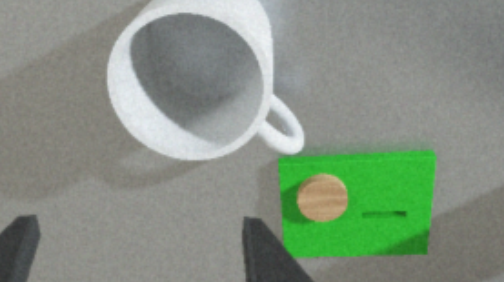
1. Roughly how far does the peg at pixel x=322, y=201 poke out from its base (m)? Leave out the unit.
0.009
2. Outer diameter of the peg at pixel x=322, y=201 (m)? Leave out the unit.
0.034
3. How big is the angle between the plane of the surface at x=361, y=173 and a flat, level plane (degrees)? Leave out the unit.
0
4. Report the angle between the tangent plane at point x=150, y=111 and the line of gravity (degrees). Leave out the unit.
1
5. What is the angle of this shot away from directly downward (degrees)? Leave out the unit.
28
